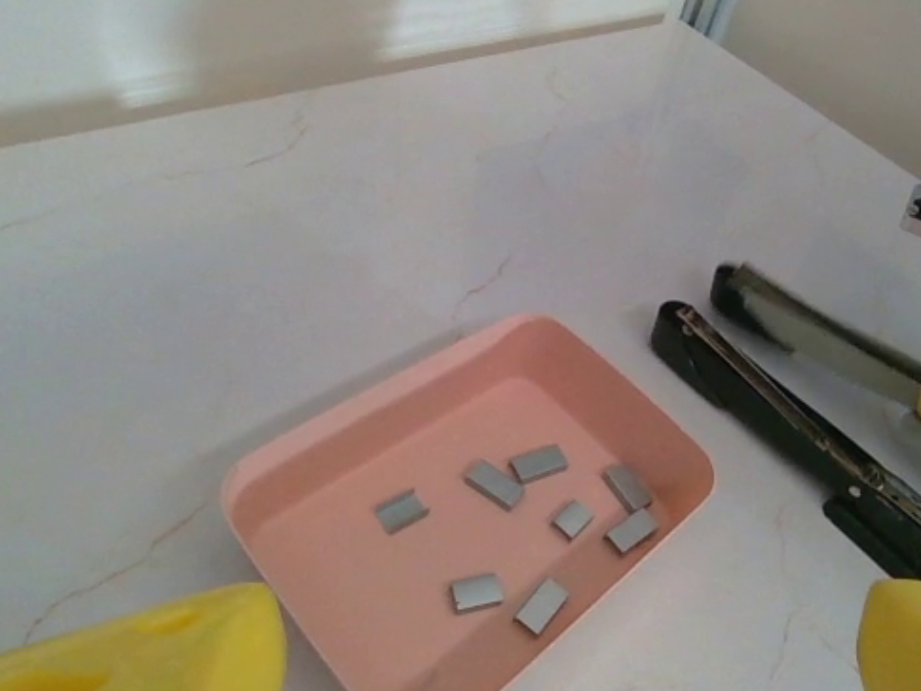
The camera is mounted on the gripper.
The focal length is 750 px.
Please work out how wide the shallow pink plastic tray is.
approx. 0.180 m
